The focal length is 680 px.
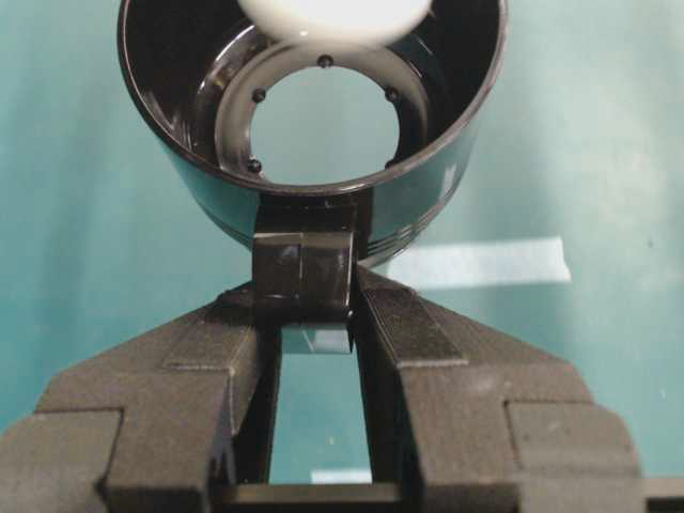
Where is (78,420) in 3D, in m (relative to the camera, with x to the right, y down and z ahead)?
(-0.029, 0.019, 0.077)

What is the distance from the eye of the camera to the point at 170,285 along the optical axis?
289 millimetres

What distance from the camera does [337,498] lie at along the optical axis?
0.241 ft

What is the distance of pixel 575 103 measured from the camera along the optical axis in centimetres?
29.3

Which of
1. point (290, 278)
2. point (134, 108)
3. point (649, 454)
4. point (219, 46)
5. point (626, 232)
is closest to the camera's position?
point (290, 278)

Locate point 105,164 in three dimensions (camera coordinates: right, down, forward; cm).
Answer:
(-10.5, -4.1, 31.7)

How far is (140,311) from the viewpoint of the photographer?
287 mm

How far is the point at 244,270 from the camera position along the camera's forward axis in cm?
28.6

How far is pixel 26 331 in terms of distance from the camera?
290 mm

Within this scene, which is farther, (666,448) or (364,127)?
(364,127)

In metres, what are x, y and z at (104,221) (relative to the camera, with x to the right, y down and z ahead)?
(-0.101, -0.014, 0.305)

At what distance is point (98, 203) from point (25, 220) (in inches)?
1.41

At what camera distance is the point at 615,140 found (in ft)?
0.931

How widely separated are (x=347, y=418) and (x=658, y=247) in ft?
0.452

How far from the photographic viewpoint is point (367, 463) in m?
0.248

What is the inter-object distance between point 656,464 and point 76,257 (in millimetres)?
246

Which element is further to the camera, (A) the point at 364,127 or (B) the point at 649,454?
(A) the point at 364,127

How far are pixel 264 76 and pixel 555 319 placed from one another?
5.90 inches

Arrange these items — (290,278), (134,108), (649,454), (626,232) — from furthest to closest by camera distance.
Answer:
(134,108)
(626,232)
(649,454)
(290,278)

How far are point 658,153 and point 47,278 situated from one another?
0.266 meters

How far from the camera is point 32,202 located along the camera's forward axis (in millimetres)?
315

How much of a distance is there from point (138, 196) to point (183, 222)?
2.7cm

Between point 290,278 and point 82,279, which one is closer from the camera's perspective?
point 290,278
